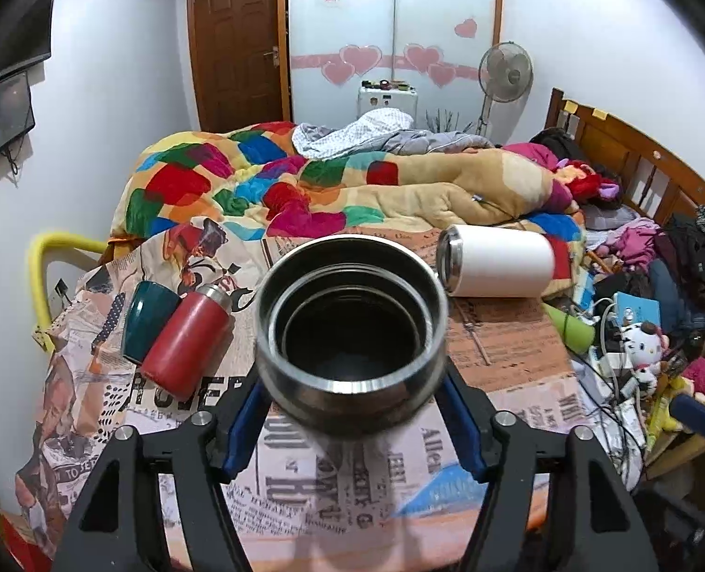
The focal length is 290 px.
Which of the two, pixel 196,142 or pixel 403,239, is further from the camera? pixel 196,142
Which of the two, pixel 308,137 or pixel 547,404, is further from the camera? pixel 308,137
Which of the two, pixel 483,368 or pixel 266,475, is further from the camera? pixel 483,368
